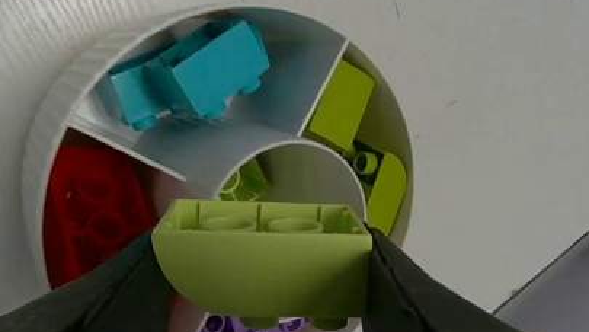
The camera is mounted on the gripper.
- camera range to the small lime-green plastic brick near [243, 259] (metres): 0.12
